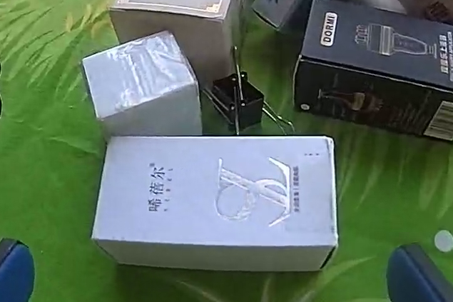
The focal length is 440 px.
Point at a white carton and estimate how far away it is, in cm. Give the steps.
Position in the image: (143, 83)
Edges: (94, 107), (195, 79)
Apparent size = sqrt((195 - 94)^2 + (107 - 79)^2) = 105 px
Real size ≈ 4.0 cm
Depth = focal length * real size / apparent size = 440 * 4.0 / 105 = 16.8 cm
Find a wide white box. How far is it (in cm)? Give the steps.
Position in the image: (178, 202)
Edges: (97, 203), (335, 203)
Apparent size = 335 - 97 = 238 px
Real size ≈ 8.2 cm
Depth = focal length * real size / apparent size = 440 * 8.2 / 238 = 15.2 cm
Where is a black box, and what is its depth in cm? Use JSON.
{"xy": [373, 66], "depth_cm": 16.7}
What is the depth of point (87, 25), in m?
0.245
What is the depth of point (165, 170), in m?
0.154
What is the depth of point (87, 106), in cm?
21.6
